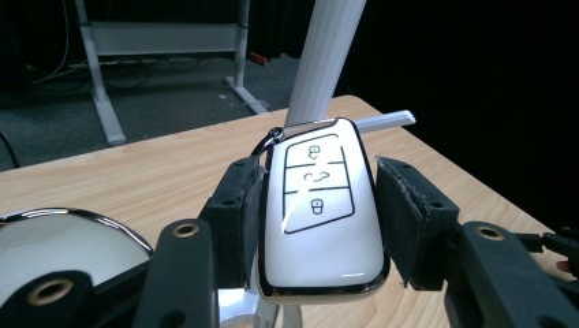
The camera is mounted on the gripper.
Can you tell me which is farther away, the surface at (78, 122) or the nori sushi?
The camera can't see the nori sushi from here.

Locate a post and estimate the distance from the camera (centimetres).
(328, 55), 12.9 centimetres

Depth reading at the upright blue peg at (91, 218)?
I can't tell, because I don't see any upright blue peg.

